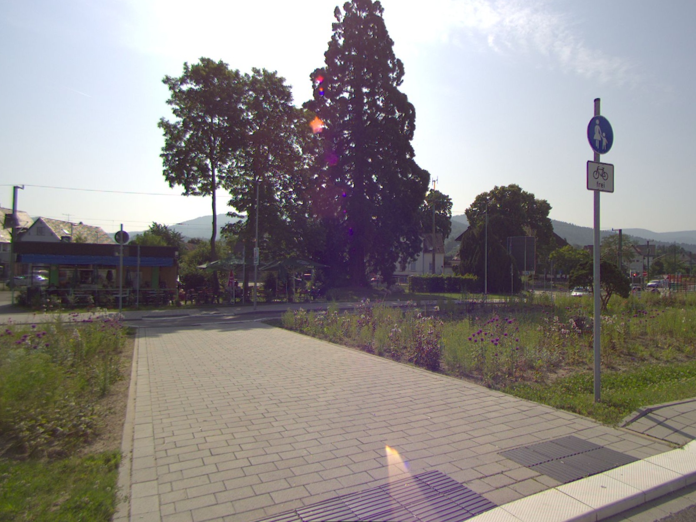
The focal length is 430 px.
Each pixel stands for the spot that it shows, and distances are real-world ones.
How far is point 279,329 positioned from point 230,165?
80.3ft

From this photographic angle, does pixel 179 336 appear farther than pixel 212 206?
No

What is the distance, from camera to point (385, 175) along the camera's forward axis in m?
40.1

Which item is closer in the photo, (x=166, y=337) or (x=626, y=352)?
(x=626, y=352)

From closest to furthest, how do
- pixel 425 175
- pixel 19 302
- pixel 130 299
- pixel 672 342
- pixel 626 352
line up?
pixel 626 352, pixel 672 342, pixel 19 302, pixel 130 299, pixel 425 175

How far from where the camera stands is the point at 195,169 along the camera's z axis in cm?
3424

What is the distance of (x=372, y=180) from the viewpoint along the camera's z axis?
39.5m

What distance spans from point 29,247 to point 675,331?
2985 centimetres

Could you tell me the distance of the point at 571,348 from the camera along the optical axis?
24.6ft

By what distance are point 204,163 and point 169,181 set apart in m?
4.88

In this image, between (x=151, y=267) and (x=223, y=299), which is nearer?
(x=223, y=299)

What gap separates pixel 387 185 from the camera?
4202 cm

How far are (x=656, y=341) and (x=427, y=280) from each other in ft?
115

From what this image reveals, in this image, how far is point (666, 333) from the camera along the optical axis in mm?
10727

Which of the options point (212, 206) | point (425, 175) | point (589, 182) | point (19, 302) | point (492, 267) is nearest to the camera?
point (589, 182)

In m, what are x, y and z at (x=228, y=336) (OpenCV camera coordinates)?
(-2.99, 1.80, 10.76)

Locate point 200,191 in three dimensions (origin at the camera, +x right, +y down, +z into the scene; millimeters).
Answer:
(-10700, -4842, 31396)

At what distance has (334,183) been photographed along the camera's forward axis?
38252 mm

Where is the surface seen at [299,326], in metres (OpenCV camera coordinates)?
(-1.46, 1.87, 12.79)

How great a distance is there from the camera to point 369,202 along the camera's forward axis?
124ft

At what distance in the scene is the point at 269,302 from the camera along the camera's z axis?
2305 cm

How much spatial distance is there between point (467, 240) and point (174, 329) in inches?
1673

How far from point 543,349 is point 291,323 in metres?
8.10
